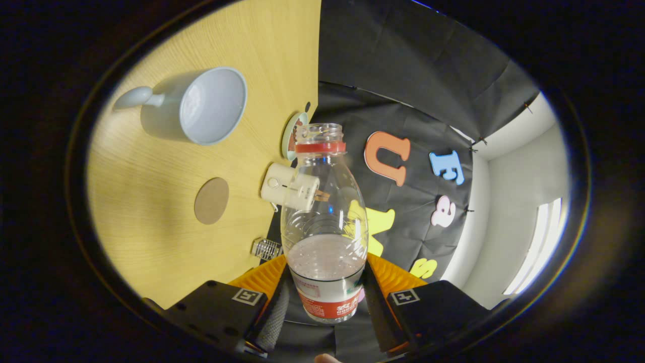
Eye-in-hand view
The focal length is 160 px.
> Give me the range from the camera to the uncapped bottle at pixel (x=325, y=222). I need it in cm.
around 9.4 cm
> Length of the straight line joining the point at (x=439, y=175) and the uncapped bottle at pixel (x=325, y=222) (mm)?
around 1232 mm
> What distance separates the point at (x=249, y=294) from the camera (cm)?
around 6.3 cm
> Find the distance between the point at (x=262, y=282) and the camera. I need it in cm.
around 8.6 cm
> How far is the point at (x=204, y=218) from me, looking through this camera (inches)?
around 9.9 in
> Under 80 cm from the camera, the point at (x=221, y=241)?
yes
